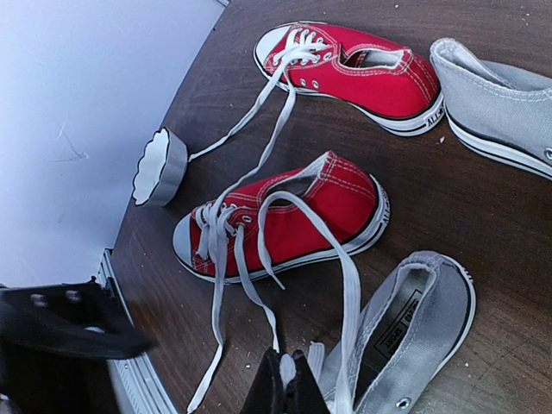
(1) Forward distance along the gripper's pointing direction, fingertips to the white scalloped bowl at column 161, row 181 in millimeters?
Solution: 325 millimeters
(2) how far forward along the tool axis is the red sneaker at column 363, row 69 relative to the finger tips
In millimeters, please.
Solution: 142 millimeters
(3) Break down the path from the hand to the grey shoe at column 498, row 103 into its three gripper-frame parts. In millimeters, please.
Solution: right 115 millimeters, up 88 millimeters, forward 69 millimeters
(4) Calculate the tool-frame translation, excluding approach, that aligns the gripper with the red sneaker at column 363, row 69. In millimeters, please.
Solution: right 55 millimeters, up 100 millimeters
